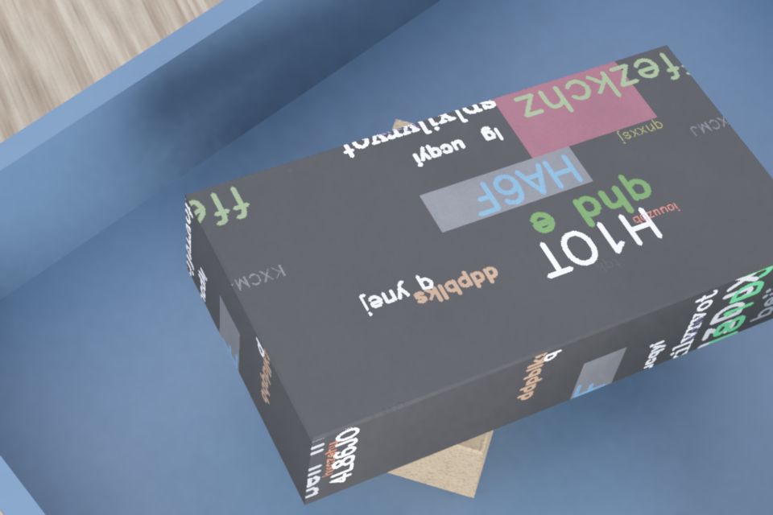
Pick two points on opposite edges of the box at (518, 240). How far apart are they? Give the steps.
Physical span ≈ 18.1 cm
Opposite edges: (231, 355), (749, 148)
Apparent span = sqrt((749 - 231)^2 + (355 - 148)^2) = 558 px
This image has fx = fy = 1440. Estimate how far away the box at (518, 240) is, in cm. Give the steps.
Depth = focal length * physical span / apparent span = 1440 * 18.1 / 558 = 46.7 cm
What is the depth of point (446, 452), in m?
0.469
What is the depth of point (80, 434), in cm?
51.0
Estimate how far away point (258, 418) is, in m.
0.514
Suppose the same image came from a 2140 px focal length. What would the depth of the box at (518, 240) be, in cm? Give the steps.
Depth = focal length * physical span / apparent span = 2140 * 18.1 / 558 = 69.4 cm
